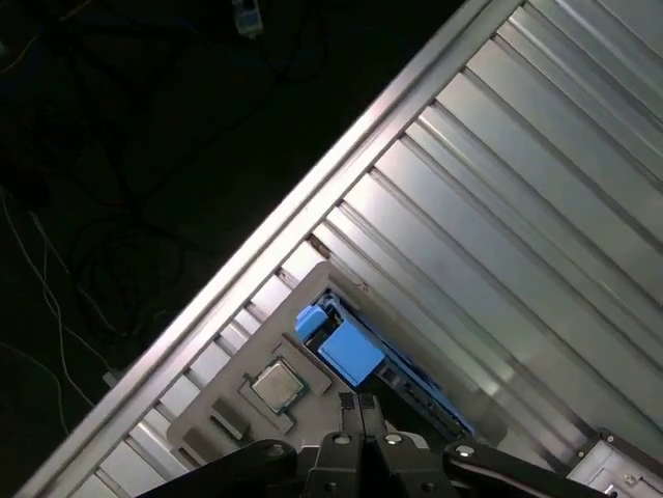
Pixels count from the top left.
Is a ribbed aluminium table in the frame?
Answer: yes
